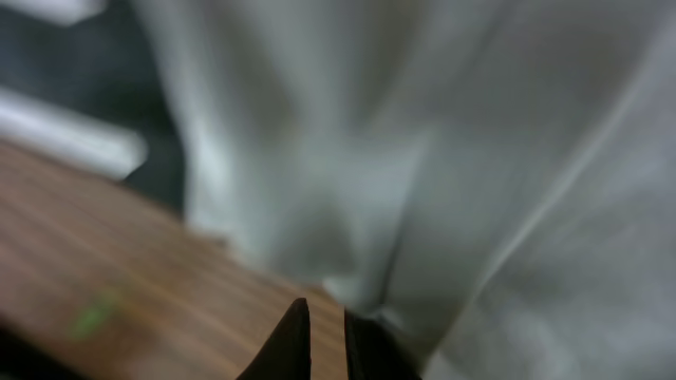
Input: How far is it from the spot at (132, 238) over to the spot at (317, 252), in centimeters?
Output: Approx. 8cm.
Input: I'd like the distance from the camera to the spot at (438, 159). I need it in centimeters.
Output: Approx. 8cm.
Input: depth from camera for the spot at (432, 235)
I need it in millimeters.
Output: Approx. 93mm.
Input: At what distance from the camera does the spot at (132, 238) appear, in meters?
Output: Approx. 0.14m.
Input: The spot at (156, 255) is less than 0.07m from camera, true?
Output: No.
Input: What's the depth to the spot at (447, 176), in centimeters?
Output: Approx. 9cm.
